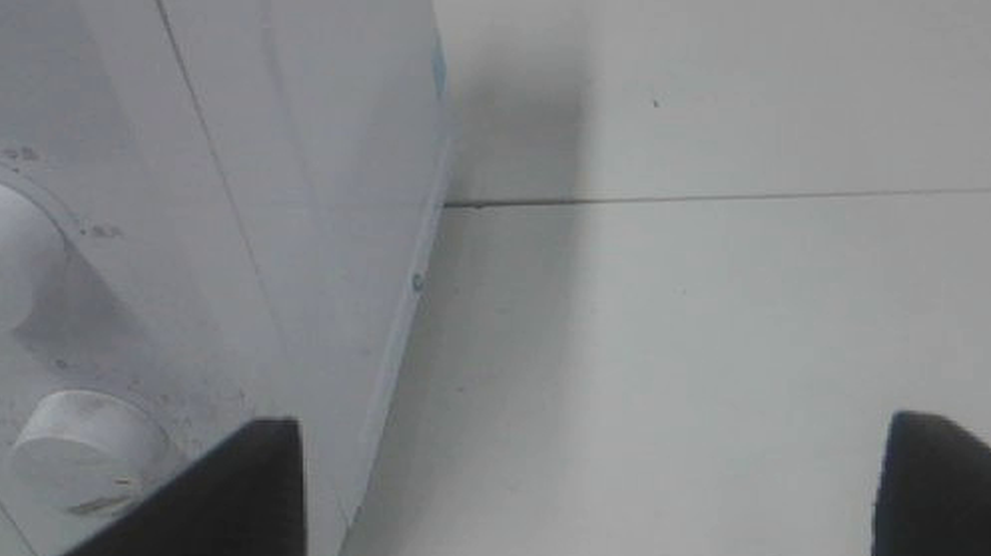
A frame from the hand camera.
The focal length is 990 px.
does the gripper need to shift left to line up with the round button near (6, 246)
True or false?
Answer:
True.
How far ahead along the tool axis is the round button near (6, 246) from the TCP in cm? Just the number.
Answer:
11.4
